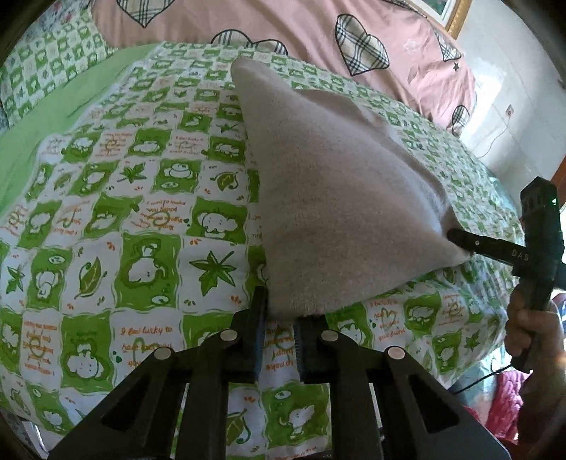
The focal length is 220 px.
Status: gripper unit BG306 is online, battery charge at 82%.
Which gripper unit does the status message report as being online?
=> The status message reports that gripper unit BG306 is online.
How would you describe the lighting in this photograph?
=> The scene is brightly and fairly evenly lit, without harsh shadows.
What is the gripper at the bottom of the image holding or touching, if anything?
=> The edge of a beige cloth
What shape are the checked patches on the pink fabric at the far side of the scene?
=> The checked patches are heart-shaped.
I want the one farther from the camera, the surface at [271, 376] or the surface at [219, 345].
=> surface at [271, 376]
